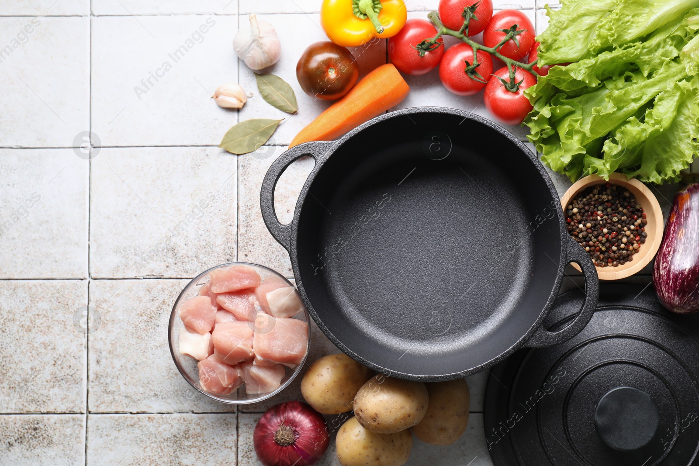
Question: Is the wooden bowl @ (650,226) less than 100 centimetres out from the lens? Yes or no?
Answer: Yes.

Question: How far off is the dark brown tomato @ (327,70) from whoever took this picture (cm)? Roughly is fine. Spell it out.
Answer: Fifty-one centimetres.

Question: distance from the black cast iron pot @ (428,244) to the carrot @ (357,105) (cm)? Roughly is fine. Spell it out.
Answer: Fourteen centimetres.

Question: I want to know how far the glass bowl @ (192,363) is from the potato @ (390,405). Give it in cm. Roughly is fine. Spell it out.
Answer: Eighteen centimetres.

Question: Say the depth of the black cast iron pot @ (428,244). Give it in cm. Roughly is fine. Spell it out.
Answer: Fifty centimetres.

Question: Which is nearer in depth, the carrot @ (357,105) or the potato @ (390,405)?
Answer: The potato.

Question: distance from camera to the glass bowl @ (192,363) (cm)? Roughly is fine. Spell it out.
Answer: Fifty centimetres.

